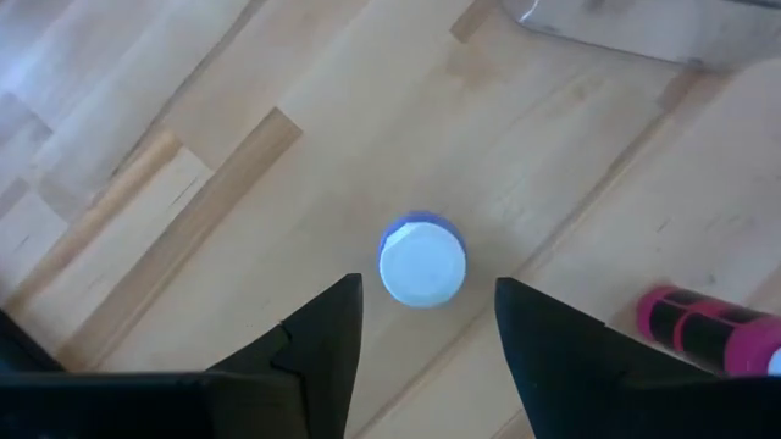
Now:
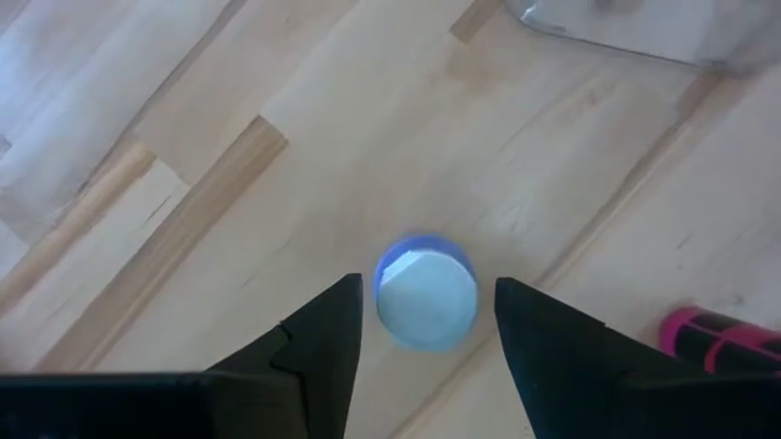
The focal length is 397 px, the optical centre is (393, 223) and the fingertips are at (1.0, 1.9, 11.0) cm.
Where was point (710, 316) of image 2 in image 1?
[685, 294]
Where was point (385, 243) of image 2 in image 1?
[388, 225]
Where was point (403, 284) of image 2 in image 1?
[402, 252]
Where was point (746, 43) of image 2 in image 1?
[721, 43]
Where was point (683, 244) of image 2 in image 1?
[662, 228]
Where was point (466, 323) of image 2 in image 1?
[459, 285]
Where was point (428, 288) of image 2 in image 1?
[424, 255]
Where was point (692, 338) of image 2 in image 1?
[665, 312]
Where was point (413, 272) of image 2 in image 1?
[411, 240]
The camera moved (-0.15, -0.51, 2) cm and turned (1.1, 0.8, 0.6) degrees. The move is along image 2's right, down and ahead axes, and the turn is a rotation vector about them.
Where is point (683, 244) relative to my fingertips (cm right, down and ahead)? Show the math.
In image 1: (662, 228)
Lens distortion: small
Corrected for the turn = (662, 228) rotated by (-1.1, -0.8, -0.6) degrees = (654, 233)
Shift in x = 654 - 683 = -29 px
Pixels from centre = 654 - 393 = 261 px
Depth = (focal length * move right - pixels from centre * move ahead) / shift = (397 * (-0.15) - 261 * 2) / (-29) = (-59.55 - 522) / (-29) = -581.55 / (-29) = 20.1 cm
Right of the camera ~ 14.9 cm
Down from the camera ~ 1.1 cm
From the fingertips = (right, down, depth) - fingertips = (14.9, 1.1, 20.1) - (1.0, 1.9, 11.0) = (13.9, -0.8, 9.1) cm
Would the fingertips close on that exact spot? no
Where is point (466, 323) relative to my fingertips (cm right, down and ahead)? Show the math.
In image 1: (459, 285)
Lens distortion: small
Corrected for the turn = (459, 285) rotated by (-1.1, -0.8, -0.6) degrees = (454, 292)
Shift in y = 292 - 323 = -31 px
Pixels from centre = 292 - 223 = 69 px
Depth = (focal length * move down - pixels from centre * move ahead) / shift = (397 * (-0.51) - 69 * 2) / (-31) = (-202.47 - 138) / (-31) = -340.47 / (-31) = 11.0 cm
Right of the camera = (x - centre x) * depth / focal length = (466 - 393) * 11.0 / 397 = 2.0 cm
Down from the camera = (y - centre y) * depth / focal length = (323 - 223) * 11.0 / 397 = 2.8 cm
From the fingertips = (right, down, depth) - fingertips = (2.0, 2.8, 11.0) - (1.0, 1.9, 11.0) = (1.0, 0.9, 0.0) cm
Would the fingertips close on that exact spot? yes
